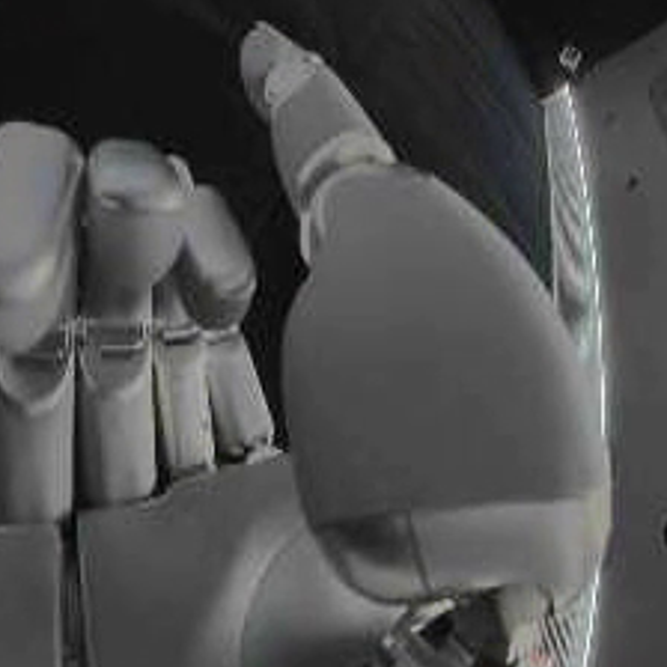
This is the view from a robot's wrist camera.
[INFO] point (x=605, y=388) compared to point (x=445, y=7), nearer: point (x=605, y=388)
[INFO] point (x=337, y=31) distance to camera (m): 1.04
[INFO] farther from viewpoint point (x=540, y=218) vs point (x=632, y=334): point (x=540, y=218)
